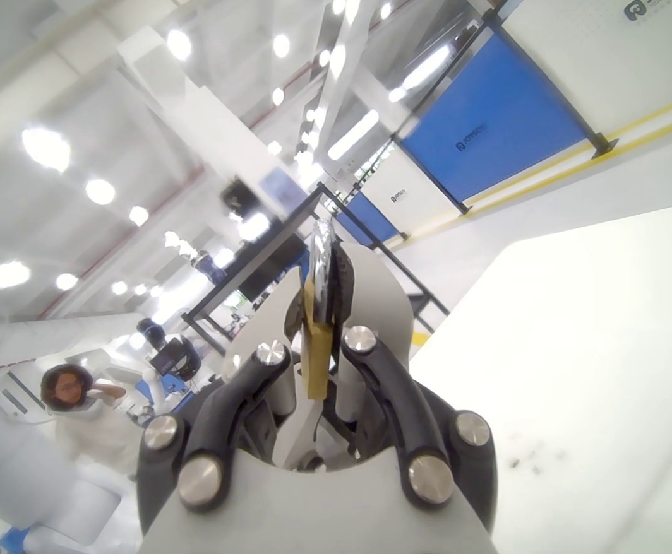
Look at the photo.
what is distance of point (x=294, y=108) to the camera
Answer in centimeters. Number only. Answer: 494.3
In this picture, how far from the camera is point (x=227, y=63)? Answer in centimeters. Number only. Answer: 342.4
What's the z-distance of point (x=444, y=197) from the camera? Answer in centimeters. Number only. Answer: 337.9
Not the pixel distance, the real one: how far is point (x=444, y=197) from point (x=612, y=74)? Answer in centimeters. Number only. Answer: 183.1
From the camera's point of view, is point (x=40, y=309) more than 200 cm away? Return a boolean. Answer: true
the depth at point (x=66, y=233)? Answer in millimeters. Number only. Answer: 3755
